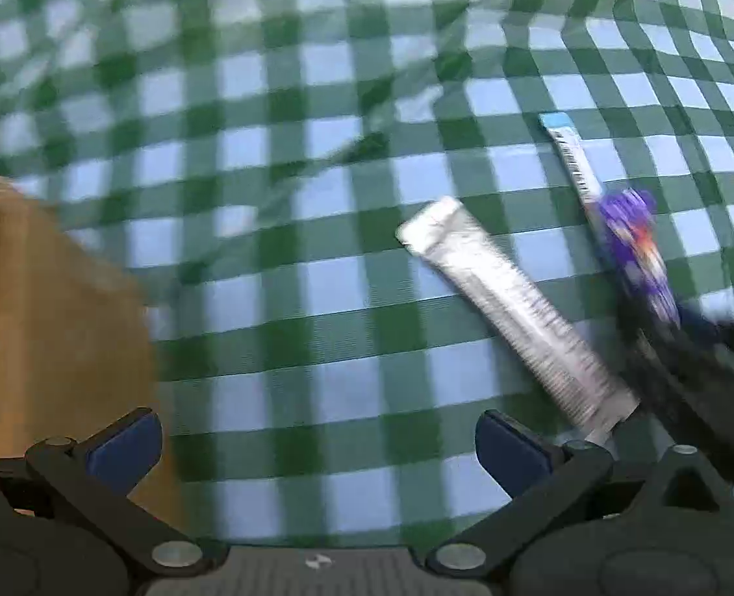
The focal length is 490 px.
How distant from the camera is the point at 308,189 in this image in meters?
0.276

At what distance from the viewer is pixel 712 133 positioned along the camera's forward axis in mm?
280

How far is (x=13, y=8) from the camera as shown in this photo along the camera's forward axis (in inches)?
10.57

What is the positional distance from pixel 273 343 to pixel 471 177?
14.7 cm

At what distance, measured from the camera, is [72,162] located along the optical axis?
295 mm

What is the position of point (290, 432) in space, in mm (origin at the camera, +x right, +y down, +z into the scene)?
(-38, 68, 234)

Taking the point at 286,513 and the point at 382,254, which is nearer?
the point at 286,513

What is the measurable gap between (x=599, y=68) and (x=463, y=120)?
127 mm

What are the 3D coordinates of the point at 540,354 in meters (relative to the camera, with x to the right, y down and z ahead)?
(0.088, 0.028, 0.231)

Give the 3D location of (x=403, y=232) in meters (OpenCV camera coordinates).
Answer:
(0.020, -0.036, 0.263)

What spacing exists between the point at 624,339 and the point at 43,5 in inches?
18.95

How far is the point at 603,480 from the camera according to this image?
0.082 meters

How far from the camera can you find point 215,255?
26.9cm

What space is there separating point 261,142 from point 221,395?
6.18 inches

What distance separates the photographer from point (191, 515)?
220 millimetres

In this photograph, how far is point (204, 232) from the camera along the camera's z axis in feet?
0.899

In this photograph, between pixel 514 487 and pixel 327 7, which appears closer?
pixel 514 487

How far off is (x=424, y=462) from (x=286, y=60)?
262 mm

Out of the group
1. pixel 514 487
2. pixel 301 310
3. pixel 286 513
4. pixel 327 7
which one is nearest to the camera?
pixel 514 487

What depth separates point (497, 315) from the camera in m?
0.241

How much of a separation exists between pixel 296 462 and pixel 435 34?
0.277 metres

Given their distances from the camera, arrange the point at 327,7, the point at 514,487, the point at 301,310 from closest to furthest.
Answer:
the point at 514,487, the point at 301,310, the point at 327,7

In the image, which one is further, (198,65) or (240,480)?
(198,65)
